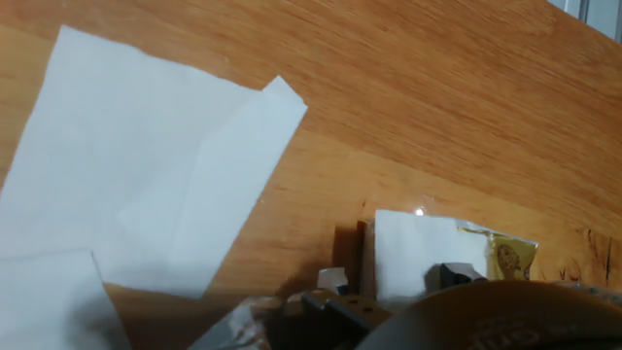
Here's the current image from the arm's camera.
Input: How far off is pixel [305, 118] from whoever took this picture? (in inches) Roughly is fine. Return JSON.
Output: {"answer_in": 10}
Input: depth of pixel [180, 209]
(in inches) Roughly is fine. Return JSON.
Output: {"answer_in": 9}
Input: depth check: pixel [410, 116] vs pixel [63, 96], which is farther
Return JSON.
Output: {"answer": "pixel [410, 116]"}
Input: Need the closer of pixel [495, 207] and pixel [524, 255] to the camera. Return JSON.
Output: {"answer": "pixel [524, 255]"}
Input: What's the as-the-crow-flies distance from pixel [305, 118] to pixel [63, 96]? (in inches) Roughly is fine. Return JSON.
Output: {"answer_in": 5}
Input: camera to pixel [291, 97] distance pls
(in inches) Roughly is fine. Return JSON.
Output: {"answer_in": 10}
